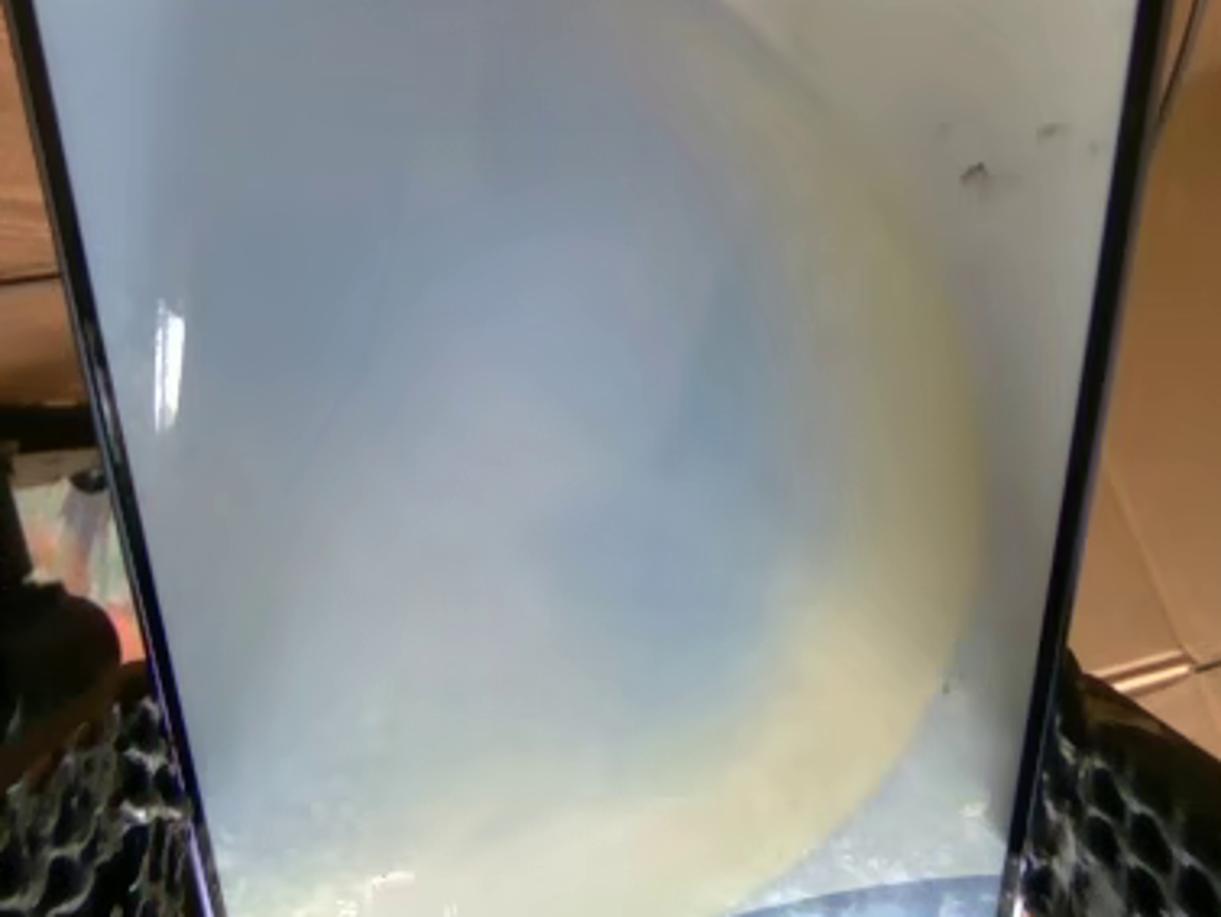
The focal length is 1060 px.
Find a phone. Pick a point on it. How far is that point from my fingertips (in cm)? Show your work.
Where the fingertips would meet: pixel (614, 718), depth ≈ 9.5 cm
Phone: pixel (591, 79), depth ≈ 6.9 cm
Ahead = object depth - fingertip depth = 6.9 - 9.5 = -2.6 cm
Right of the fingertips ≈ -0.1 cm
Down from the fingertips ≈ -5.1 cm
Total distance = √(ahead² + right² + down²) = √((-2.6)² + (-0.1)² + (-5.1)²) = 5.7 cm
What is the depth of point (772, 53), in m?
0.069
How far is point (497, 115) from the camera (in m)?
0.070
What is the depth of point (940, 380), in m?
0.077
